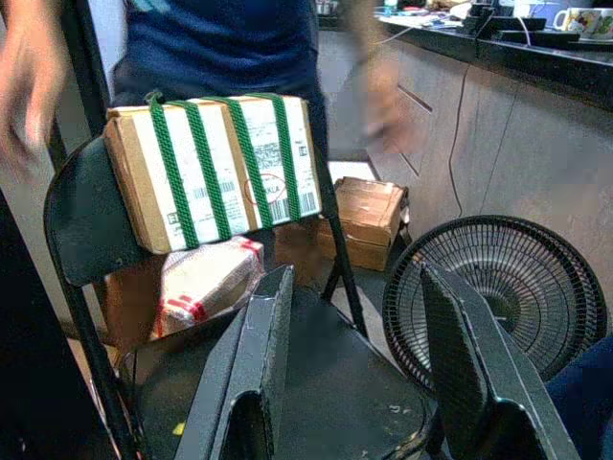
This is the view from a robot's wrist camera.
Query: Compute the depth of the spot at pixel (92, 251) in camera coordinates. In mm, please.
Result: approx. 454 mm
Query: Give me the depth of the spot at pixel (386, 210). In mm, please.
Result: approx. 1309 mm
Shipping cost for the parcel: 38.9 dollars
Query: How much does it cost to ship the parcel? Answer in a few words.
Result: 38.9 dollars
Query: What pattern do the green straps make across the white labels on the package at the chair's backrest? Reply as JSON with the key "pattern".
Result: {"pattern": "stripes"}
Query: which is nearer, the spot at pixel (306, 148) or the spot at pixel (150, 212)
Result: the spot at pixel (150, 212)
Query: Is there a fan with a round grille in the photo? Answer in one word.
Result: Yes
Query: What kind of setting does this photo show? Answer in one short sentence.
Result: It shows a cluttered indoor space beside a long counter.
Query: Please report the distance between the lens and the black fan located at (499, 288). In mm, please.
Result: approx. 618 mm
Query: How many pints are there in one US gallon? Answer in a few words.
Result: 8 pints
